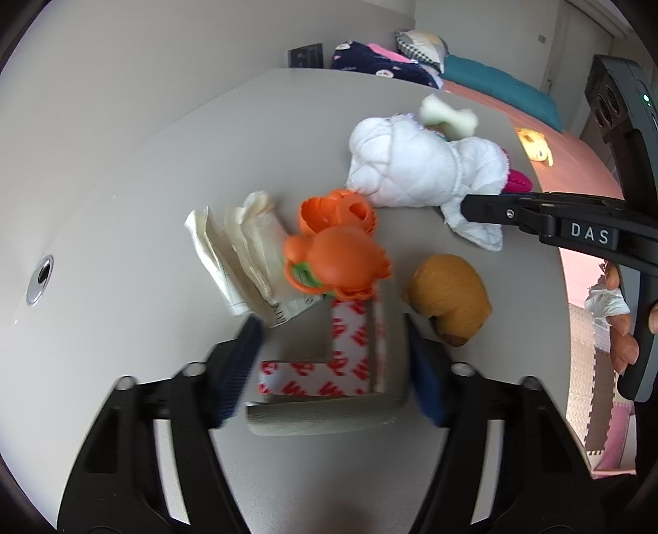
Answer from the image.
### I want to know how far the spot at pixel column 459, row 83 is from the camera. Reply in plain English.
Maybe 134.1 cm.

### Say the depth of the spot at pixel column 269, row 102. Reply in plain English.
I'd say 29.7 cm.

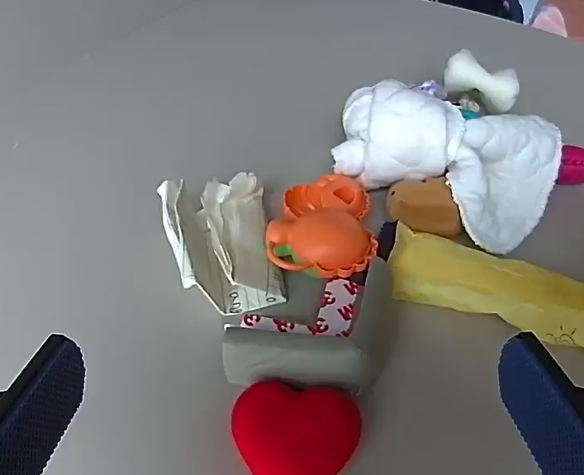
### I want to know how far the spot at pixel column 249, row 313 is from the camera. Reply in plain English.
Maybe 24.4 cm.

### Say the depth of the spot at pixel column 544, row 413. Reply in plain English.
I'd say 8.5 cm.

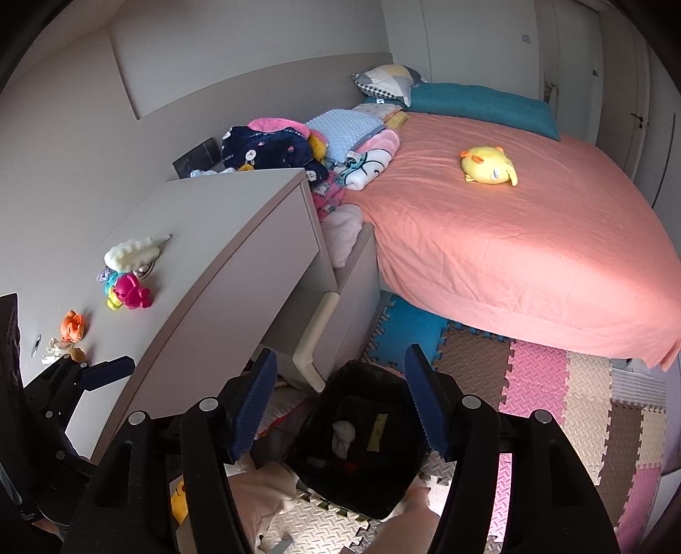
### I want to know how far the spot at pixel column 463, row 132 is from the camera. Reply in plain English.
Maybe 113.7 cm.

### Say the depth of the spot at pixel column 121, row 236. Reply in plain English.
I'd say 43.1 cm.

